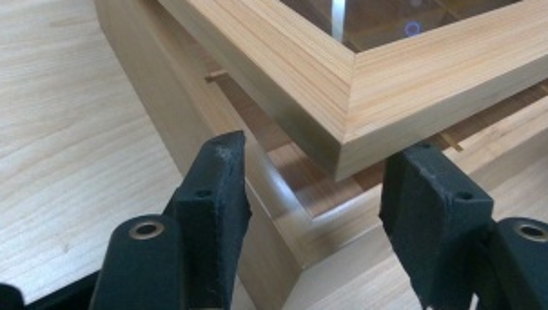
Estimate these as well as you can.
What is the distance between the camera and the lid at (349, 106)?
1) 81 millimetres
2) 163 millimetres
1
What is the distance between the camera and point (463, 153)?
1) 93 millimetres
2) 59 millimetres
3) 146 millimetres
3
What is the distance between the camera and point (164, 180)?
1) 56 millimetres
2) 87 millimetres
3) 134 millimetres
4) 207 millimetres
4
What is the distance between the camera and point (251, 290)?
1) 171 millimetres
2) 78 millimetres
1
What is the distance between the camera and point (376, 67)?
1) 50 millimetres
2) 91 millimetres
2
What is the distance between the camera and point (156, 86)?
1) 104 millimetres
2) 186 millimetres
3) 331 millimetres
2
